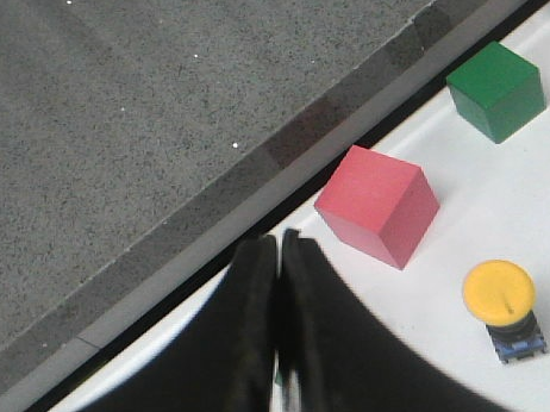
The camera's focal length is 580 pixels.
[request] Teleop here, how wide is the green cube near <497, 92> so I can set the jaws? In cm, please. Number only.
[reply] 6.8
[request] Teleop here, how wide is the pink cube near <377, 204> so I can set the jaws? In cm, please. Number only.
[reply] 8.2
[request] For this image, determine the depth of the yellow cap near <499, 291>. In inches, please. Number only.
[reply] 12.8
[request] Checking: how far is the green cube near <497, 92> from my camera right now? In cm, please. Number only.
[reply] 43.7
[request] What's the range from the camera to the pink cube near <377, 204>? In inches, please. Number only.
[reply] 16.3
